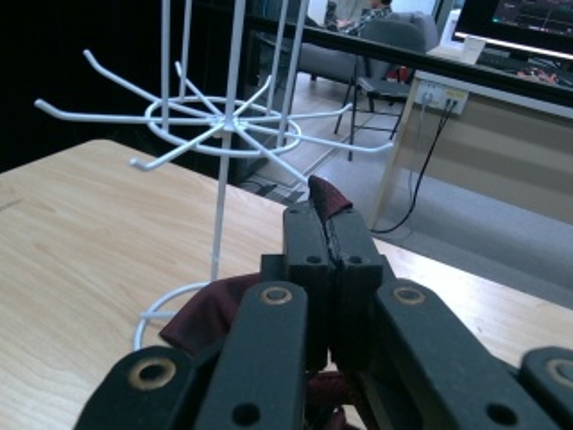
1. Work out whether the spot at <518, 219> or the spot at <532, 190> is the more distant one.
spot at <518, 219>
2. camera to the spot at <333, 85> distance pls
I need it in m. Roughly is fine.
3.8
3. Hey, which is nearer the camera, the spot at <0, 72> or the spot at <203, 190>?
spot at <203, 190>
4. Range to the spot at <11, 364> (m)? Roughly is fine.
0.3
5. the camera and the spot at <566, 244> more than 0.82m apart? True or false?
True
